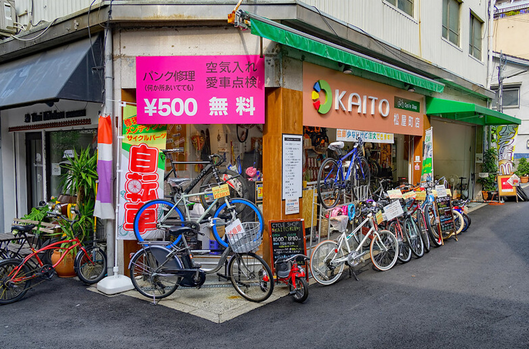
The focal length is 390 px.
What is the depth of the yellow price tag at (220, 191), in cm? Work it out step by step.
Endpoints: (212, 193), (229, 189)
Physical span ≈ 28.1 cm
Apparent span = √((229 - 212)² + (193 - 189)²) = 17 px
Depth = focal length · physical span / apparent span = 390 · 28.1 / 17 = 644.6 cm
